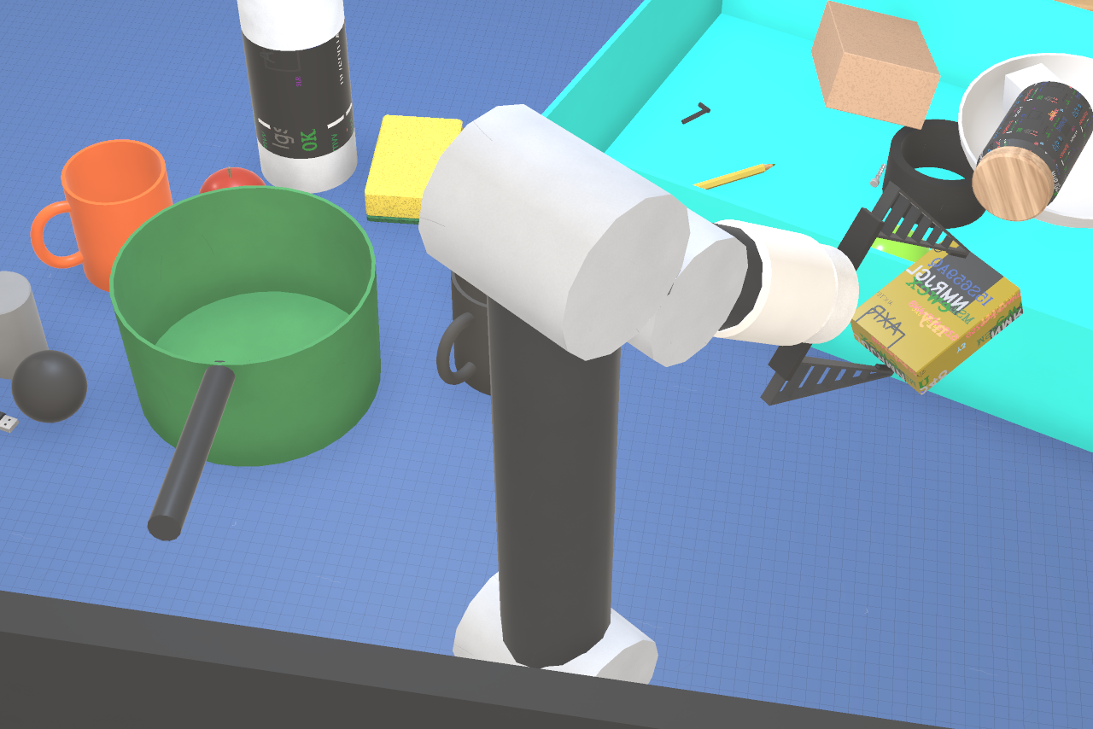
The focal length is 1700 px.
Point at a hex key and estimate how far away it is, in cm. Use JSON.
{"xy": [698, 113], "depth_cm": 160.4}
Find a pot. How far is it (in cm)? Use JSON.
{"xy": [243, 308], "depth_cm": 142.1}
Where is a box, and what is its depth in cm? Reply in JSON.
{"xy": [936, 316], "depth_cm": 113.8}
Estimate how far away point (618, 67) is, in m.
1.523
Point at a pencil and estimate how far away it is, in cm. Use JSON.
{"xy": [734, 176], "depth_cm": 153.6}
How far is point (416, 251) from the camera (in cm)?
147.8
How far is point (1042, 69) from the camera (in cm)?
148.2
